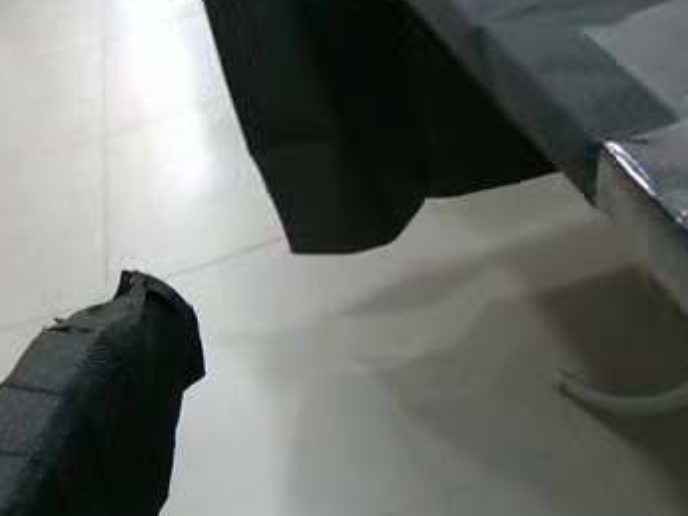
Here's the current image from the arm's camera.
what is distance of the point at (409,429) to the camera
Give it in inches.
38.1 inches
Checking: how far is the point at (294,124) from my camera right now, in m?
0.831 meters
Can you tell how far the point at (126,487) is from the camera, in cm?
8.4 centimeters
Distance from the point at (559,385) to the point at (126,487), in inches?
36.8 inches
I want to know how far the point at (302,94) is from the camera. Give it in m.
0.803 meters
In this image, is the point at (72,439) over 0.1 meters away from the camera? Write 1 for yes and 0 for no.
0
